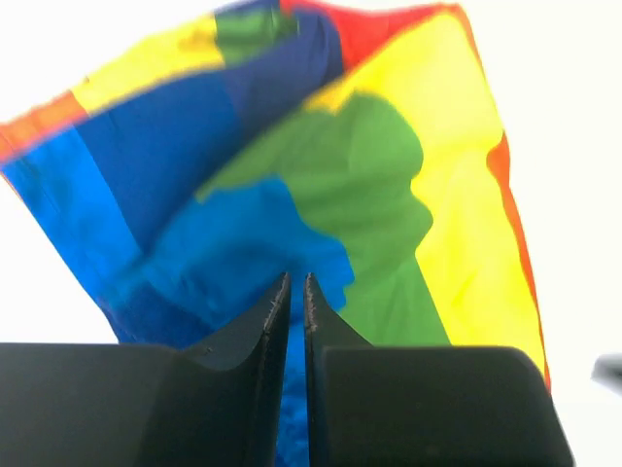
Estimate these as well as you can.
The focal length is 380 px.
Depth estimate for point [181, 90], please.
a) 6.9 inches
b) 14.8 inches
a
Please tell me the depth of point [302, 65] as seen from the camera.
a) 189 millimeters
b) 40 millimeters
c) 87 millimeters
a
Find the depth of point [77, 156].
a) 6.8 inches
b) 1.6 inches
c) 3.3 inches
a
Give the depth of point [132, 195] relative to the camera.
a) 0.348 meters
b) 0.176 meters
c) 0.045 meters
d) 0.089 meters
b
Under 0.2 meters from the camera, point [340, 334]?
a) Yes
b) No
a
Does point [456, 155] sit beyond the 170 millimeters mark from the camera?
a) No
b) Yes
b
